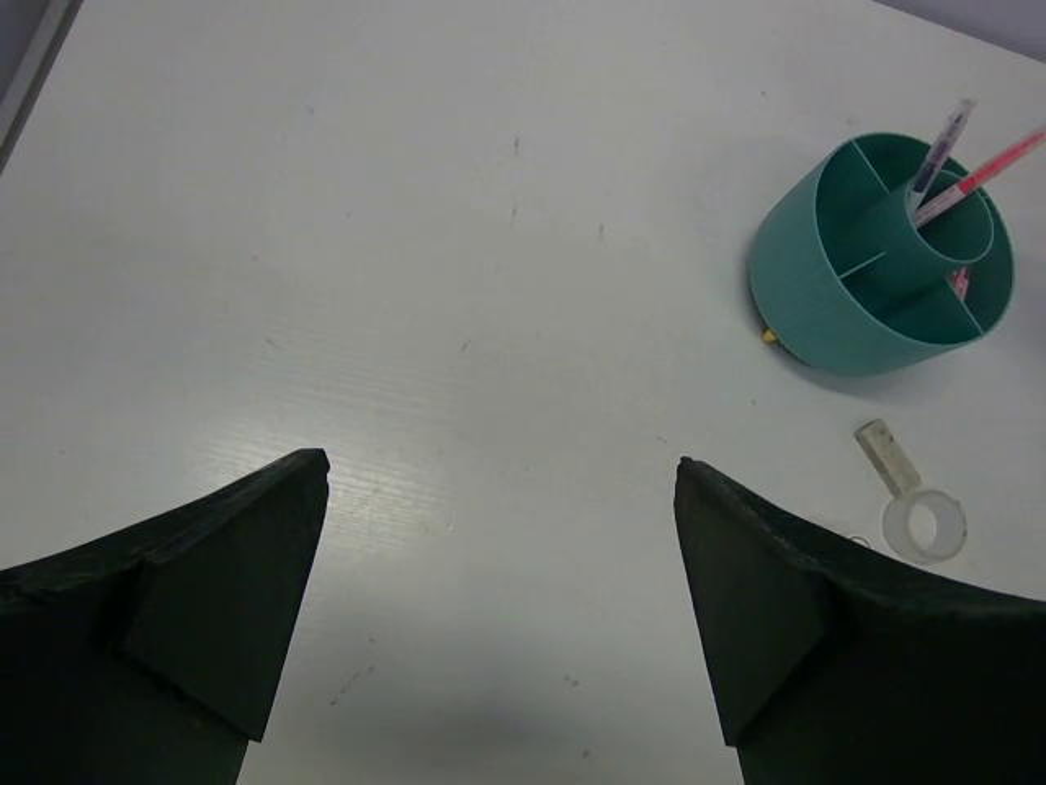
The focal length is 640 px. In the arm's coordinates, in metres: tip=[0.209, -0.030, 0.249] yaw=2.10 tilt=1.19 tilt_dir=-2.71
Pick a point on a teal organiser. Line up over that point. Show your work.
Teal organiser: at (888, 287)
Where the gripper would land: (414, 541)
Error right in the picture: about 0.282 m
Error up in the picture: about 0.159 m
Picture right, in the arm's axes = (cos(yaw), sin(yaw)) = (cos(2.10), sin(2.10)) = (-0.505, 0.863)
Picture up, in the arm's axes = (-sin(yaw), cos(yaw)) = (-0.863, -0.505)
Move = error right * picture right + error up * picture up = 0.282 * (-0.505, 0.863) + 0.159 * (-0.863, -0.505) = (-0.280, 0.163) m
New position = tip + move = (0.209, -0.030) + (-0.280, 0.163) = (-0.071, 0.133) m
Distance to move = sqrt((-0.280)^2 + 0.163^2) = 0.324 m
Lined up to begin with (within 0.02 m)? 0.324 >= 0.02, so no
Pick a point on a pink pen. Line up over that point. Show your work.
Pink pen: at (942, 203)
Where the gripper would land: (414, 541)
Error right in the picture: about 0.297 m
Error up in the picture: about 0.201 m
Picture right, in the arm's axes = (cos(yaw), sin(yaw)) = (cos(2.10), sin(2.10)) = (-0.505, 0.863)
Picture up, in the arm's axes = (-sin(yaw), cos(yaw)) = (-0.863, -0.505)
Move = error right * picture right + error up * picture up = 0.297 * (-0.505, 0.863) + 0.201 * (-0.863, -0.505) = (-0.323, 0.155) m
New position = tip + move = (0.209, -0.030) + (-0.323, 0.155) = (-0.114, 0.125) m
Distance to move = sqrt((-0.323)^2 + 0.155^2) = 0.358 m
Lined up to begin with (within 0.02 m)? 0.358 >= 0.02, so no
